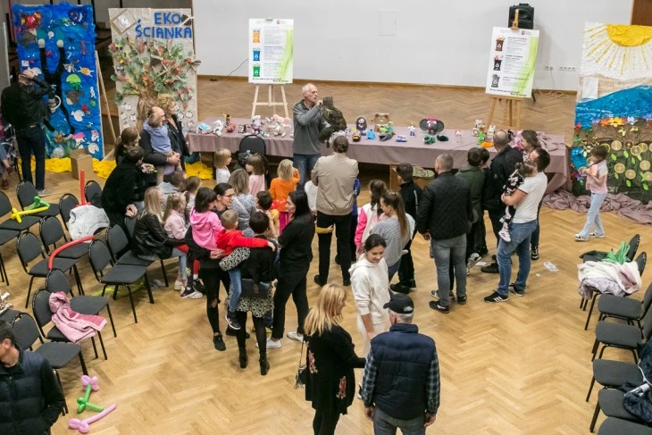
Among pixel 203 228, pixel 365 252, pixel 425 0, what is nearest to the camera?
pixel 365 252

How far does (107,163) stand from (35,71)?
1583 mm

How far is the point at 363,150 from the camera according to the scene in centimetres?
989

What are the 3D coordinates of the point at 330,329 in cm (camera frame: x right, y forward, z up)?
(3, 474, -68)

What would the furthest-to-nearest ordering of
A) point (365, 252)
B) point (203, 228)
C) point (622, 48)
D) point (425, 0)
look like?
1. point (425, 0)
2. point (622, 48)
3. point (203, 228)
4. point (365, 252)

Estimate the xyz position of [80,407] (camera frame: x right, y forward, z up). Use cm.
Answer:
(-190, 600, -147)

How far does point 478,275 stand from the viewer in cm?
812

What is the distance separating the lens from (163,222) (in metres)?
7.50

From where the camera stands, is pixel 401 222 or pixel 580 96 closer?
pixel 401 222

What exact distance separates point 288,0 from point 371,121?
3534 millimetres

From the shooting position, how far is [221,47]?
1457 centimetres

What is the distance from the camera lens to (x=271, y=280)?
6211 mm

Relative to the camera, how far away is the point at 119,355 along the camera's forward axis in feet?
22.2

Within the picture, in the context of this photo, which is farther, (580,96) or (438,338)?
(580,96)

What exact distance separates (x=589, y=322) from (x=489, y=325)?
93 cm

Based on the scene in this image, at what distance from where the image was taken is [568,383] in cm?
637

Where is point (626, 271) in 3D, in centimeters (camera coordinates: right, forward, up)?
(270, 700, -49)

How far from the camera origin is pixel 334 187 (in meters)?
7.33

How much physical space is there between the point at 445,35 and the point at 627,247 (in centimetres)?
715

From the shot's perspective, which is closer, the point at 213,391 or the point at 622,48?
the point at 213,391

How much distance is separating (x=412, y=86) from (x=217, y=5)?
12.8 ft

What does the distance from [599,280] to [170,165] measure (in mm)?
4702

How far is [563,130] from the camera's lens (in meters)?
11.5
